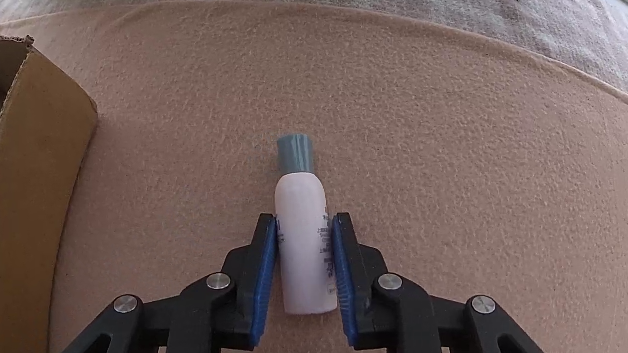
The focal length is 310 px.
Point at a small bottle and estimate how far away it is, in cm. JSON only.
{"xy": [300, 203], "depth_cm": 11.1}
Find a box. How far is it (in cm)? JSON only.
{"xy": [62, 108], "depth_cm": 11.5}
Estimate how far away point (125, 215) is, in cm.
13.1
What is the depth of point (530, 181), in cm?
12.9
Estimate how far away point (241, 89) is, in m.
0.152
